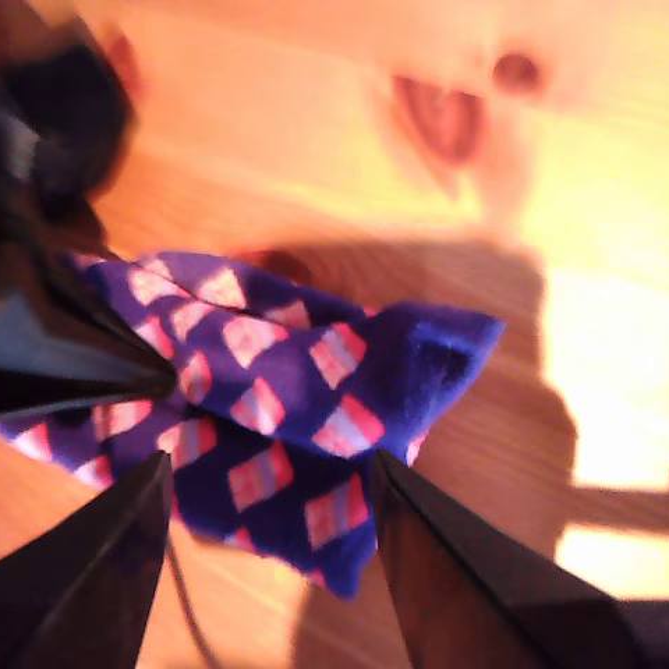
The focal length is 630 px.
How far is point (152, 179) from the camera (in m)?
0.250
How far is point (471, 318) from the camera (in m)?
0.149
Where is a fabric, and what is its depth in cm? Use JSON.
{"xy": [300, 379], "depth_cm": 19.4}
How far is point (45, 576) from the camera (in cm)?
8.3
